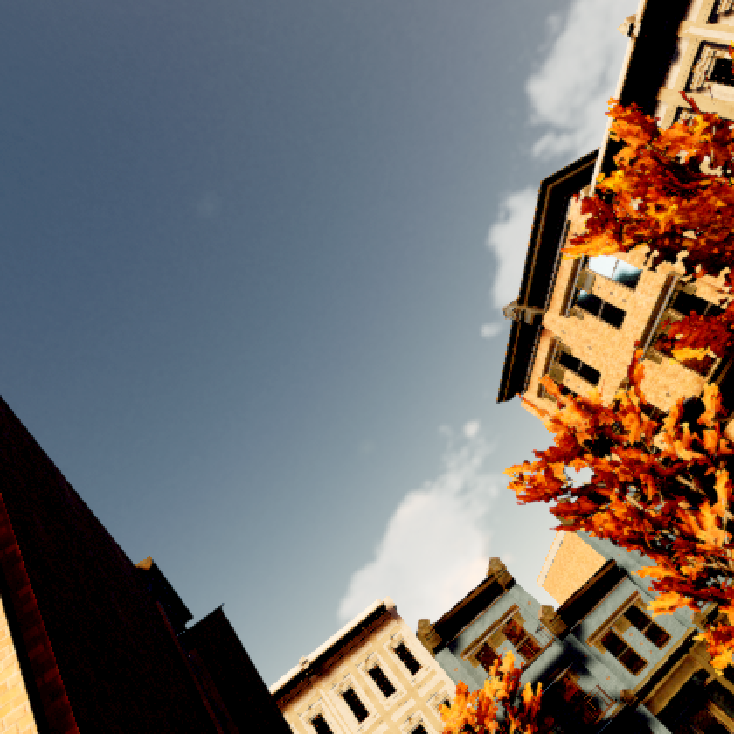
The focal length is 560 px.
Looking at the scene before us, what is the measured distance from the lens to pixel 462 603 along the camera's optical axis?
2870cm

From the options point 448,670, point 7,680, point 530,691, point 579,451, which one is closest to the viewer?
point 7,680

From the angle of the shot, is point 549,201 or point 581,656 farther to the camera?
point 581,656

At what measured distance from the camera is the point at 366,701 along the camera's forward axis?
26.8m

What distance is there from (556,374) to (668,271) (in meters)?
7.15

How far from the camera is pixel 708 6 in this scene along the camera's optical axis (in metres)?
14.2

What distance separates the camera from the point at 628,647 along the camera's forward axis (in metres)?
28.1

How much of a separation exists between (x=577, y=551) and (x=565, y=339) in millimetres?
15349

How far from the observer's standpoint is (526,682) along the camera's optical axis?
27.0 metres

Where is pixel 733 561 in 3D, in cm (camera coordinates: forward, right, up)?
(1658, 959, -514)

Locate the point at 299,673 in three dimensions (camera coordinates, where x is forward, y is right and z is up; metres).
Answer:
(26.87, -3.40, -14.41)

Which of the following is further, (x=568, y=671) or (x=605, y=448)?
(x=568, y=671)

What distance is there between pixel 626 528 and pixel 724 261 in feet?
29.4

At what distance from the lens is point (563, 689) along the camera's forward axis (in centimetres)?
2694

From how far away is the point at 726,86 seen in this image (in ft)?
49.3

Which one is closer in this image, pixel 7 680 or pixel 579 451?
pixel 7 680

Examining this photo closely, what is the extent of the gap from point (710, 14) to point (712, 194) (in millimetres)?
8347

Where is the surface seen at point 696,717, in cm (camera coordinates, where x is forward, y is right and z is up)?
(2701, 1397, -1510)

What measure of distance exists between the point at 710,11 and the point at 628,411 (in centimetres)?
1037

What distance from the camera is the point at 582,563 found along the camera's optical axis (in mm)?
33399

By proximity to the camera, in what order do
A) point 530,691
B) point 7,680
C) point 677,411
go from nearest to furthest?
point 7,680
point 677,411
point 530,691

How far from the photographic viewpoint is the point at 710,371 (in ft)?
63.8

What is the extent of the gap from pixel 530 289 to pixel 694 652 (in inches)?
726
